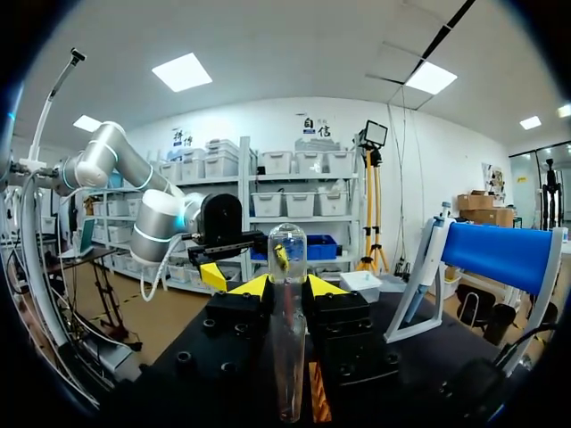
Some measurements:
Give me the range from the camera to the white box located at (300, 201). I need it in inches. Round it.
69 in
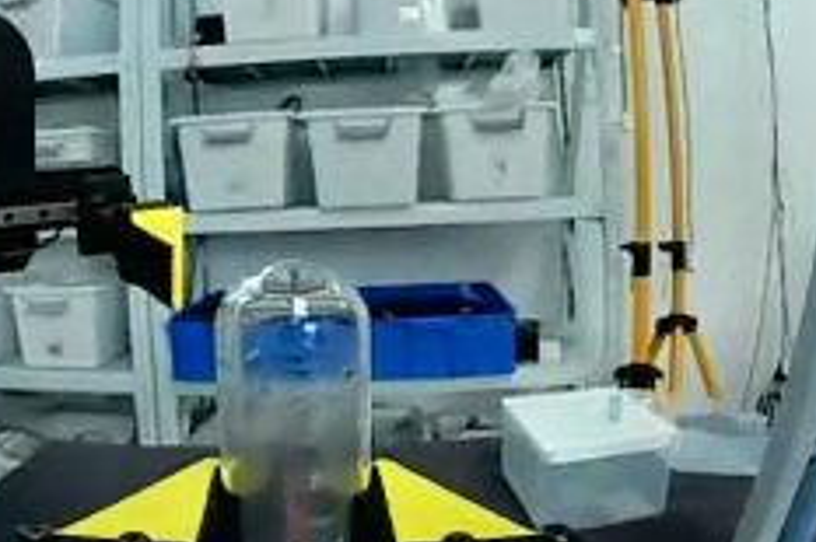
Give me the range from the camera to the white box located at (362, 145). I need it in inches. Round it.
68 in
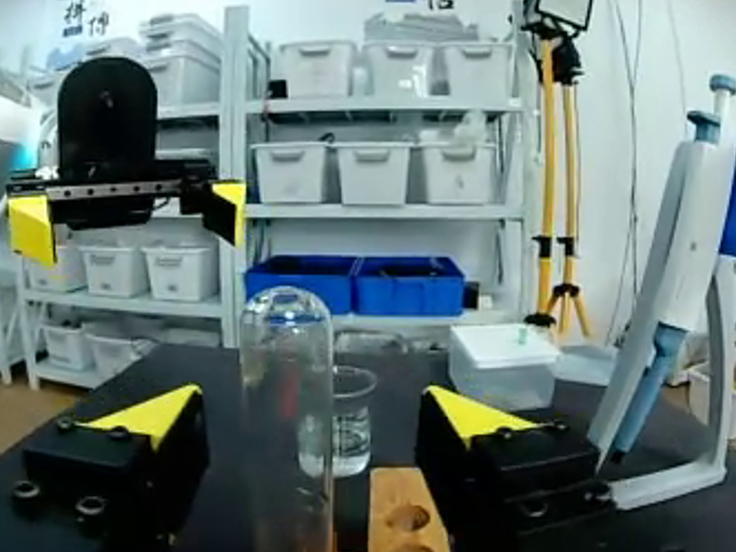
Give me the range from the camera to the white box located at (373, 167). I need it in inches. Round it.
67 in
